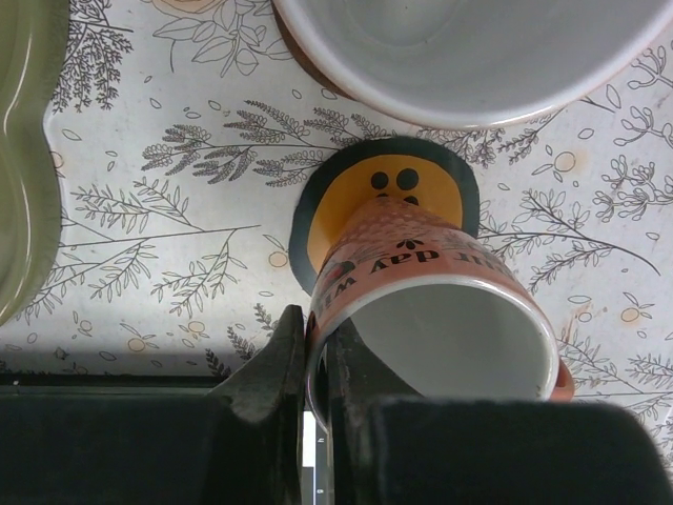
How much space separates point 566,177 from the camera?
204 millimetres

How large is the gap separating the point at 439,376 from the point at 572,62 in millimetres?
104

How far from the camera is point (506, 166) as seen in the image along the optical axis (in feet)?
0.660

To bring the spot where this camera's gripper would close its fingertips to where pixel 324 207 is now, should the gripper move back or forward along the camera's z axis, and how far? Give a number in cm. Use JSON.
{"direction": "forward", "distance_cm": 5.5}

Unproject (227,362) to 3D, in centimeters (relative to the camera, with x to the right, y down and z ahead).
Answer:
(-5.7, 5.7, 23.3)

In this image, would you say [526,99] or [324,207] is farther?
[324,207]

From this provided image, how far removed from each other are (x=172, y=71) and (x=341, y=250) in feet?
0.338

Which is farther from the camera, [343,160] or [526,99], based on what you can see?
[343,160]

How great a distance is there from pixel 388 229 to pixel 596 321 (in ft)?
0.474

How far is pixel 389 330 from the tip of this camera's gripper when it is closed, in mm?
33

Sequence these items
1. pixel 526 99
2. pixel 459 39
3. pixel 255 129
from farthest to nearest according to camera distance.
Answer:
pixel 255 129
pixel 459 39
pixel 526 99

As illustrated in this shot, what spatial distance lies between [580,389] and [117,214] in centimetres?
25.2

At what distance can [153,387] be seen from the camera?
0.218 metres

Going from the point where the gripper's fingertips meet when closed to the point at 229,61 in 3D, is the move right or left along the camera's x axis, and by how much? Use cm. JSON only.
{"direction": "left", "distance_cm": 3.7}

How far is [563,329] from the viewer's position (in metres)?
0.232

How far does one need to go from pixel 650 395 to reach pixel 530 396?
163mm

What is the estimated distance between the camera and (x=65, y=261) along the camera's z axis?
0.689 ft

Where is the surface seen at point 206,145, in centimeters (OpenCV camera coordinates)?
(-5.6, -4.6, 19.3)

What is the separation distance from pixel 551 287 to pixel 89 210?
0.722ft

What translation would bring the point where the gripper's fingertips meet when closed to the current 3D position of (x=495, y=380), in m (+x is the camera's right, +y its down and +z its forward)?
(0.057, 0.021, -0.004)

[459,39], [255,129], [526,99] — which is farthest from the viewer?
[255,129]

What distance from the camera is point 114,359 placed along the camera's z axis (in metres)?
0.230

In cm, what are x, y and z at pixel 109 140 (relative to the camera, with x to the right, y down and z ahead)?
(-9.7, -4.8, 19.1)

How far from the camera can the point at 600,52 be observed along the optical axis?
0.282 ft

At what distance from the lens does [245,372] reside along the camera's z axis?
89 millimetres

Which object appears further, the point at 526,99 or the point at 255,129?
the point at 255,129

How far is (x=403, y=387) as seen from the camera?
82 millimetres
